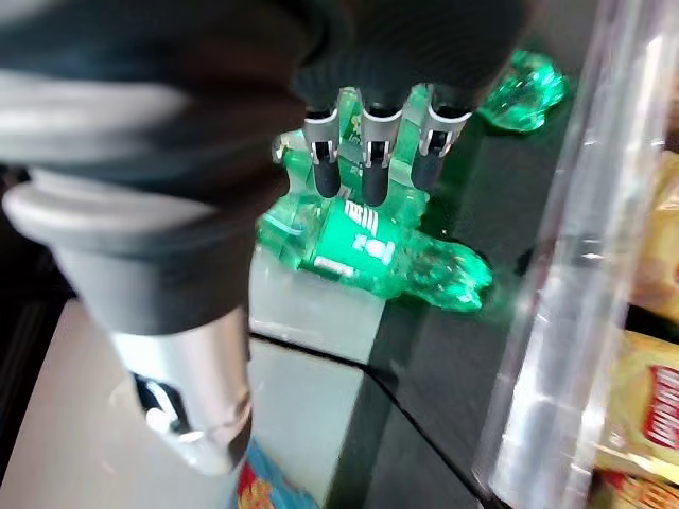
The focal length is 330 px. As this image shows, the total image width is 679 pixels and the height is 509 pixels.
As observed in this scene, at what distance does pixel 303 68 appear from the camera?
0.211 feet

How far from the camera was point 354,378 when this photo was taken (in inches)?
17.18

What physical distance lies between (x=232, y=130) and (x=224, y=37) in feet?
0.035

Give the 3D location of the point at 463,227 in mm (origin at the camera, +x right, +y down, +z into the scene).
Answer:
(134, -41, 322)

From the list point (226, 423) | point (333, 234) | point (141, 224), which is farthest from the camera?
point (333, 234)

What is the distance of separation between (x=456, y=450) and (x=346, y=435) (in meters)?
0.203

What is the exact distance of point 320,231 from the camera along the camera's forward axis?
255 millimetres

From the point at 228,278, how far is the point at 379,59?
53mm

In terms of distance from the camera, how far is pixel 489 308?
0.868 feet

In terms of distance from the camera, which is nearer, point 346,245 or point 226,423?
point 226,423

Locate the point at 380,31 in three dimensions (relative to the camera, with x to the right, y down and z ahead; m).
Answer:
(0.010, -0.043, 0.061)

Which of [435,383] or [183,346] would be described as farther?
[435,383]

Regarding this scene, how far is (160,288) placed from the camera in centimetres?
5.6

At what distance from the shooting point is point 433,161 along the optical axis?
160 millimetres

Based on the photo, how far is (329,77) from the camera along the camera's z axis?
7.5 cm

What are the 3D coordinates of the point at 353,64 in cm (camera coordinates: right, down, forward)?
(0.6, -4.2, 6.9)

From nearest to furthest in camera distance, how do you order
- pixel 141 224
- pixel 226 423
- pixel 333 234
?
pixel 141 224
pixel 226 423
pixel 333 234

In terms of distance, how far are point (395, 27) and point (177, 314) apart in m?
0.065

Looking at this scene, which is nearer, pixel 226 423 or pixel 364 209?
pixel 226 423

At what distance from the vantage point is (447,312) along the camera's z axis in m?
0.310

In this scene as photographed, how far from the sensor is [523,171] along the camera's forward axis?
10.68 inches

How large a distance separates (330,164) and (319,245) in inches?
3.61

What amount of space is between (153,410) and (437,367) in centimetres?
27.7
